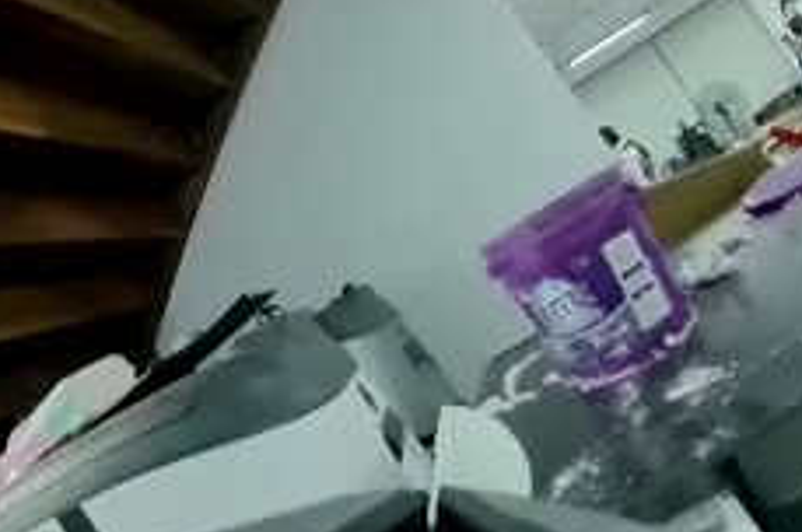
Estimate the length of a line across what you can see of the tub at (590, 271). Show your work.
Actual size ≈ 13.4 cm
Opposite edges: (535, 327), (661, 246)
Size in the image = sqrt((661 - 535)^2 + (327 - 246)^2) = 150 px
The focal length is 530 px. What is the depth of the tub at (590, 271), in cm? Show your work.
Distance = focal length * actual size / size in the image = 530 * 13.4 / 150 = 47.3 cm
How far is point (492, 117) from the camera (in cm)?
171.8
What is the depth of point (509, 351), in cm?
77.2
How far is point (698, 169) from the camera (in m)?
1.19
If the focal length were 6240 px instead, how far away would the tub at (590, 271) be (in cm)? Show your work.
Distance = focal length * actual size / size in the image = 6240 * 13.4 / 150 = 557.4 cm
